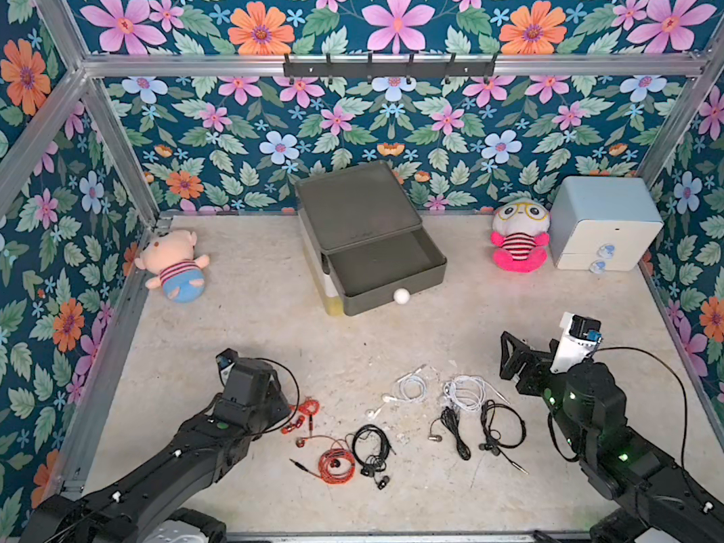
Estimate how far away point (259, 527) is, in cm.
79.6
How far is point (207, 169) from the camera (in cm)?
115.9
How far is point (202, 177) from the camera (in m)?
1.18
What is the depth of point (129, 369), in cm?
96.0
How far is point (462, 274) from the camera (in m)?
1.12
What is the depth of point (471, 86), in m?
1.00
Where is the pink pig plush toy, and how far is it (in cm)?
(168, 254), 105.7 cm
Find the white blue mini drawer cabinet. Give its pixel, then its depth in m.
(597, 224), 1.008 m
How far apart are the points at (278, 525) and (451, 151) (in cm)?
82.3
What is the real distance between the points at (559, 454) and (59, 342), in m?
0.88
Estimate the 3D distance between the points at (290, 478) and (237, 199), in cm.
68.0
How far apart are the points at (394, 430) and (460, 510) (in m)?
0.17
